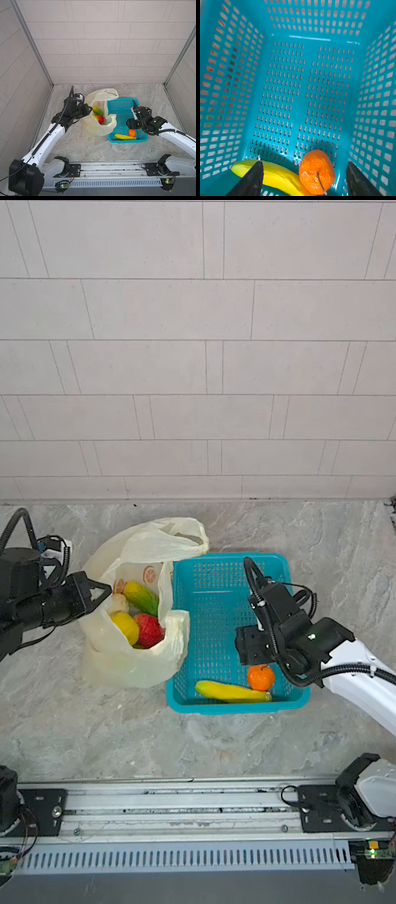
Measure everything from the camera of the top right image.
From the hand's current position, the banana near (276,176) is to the left.
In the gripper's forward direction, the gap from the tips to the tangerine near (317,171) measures 4.2 centimetres.
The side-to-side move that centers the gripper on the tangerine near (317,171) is 1.8 centimetres right.
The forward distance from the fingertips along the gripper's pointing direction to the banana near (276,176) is 4.5 centimetres.
